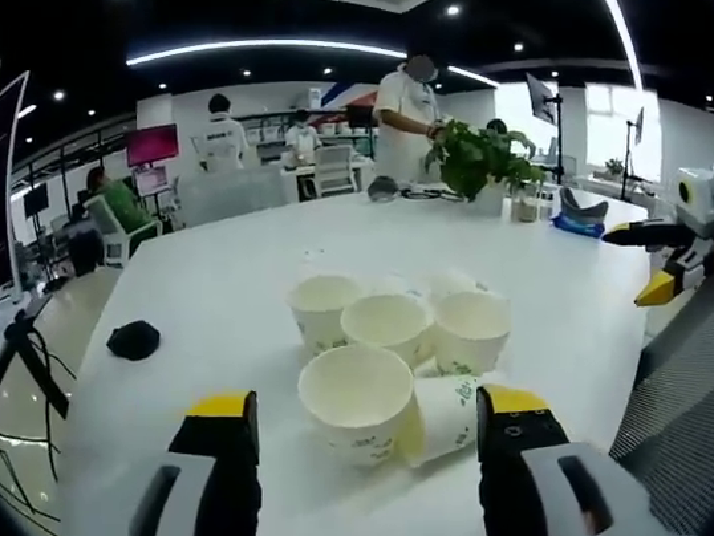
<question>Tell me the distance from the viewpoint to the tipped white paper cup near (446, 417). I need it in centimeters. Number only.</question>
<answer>16.1</answer>
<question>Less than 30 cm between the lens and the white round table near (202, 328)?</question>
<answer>No.</answer>
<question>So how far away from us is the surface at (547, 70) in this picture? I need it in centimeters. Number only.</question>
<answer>335.3</answer>
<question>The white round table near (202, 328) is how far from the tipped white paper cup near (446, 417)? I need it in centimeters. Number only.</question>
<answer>36.6</answer>
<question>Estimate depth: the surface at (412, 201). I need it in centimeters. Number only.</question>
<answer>109.1</answer>
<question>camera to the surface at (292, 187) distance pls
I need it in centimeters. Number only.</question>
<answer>292.4</answer>
